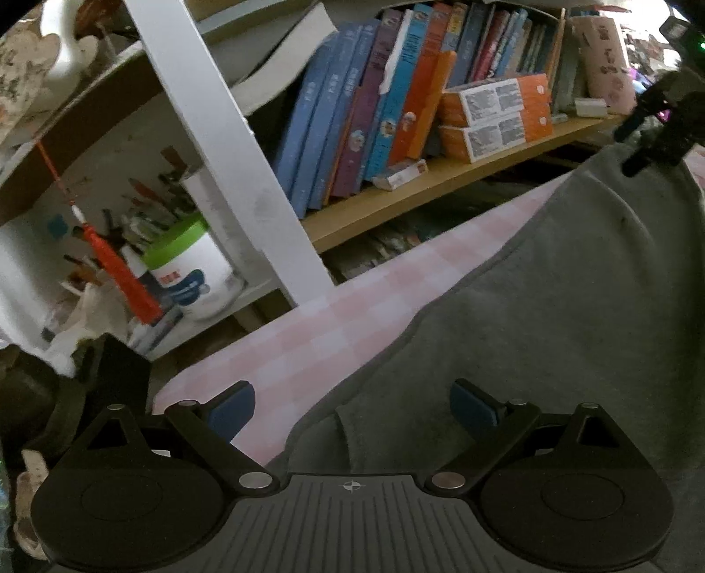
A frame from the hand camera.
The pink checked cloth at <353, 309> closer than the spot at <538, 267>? No
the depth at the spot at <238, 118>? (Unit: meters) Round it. 0.21 m
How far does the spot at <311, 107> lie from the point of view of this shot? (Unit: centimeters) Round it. 30 cm
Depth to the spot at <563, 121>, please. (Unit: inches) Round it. 13 in
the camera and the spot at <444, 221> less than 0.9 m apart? Yes
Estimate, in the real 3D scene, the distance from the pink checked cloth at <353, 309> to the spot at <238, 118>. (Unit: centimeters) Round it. 18 cm
